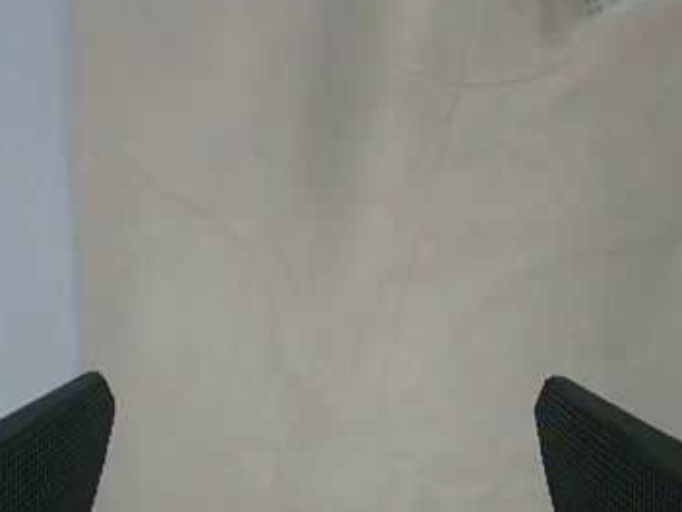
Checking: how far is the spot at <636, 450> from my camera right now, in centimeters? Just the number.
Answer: 10.3
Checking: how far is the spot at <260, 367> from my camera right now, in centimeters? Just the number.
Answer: 32.4
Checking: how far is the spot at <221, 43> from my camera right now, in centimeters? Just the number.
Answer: 28.8
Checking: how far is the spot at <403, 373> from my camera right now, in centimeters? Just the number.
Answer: 31.4
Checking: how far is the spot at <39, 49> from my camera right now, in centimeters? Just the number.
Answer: 30.0
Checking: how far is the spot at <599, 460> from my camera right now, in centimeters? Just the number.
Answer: 11.6
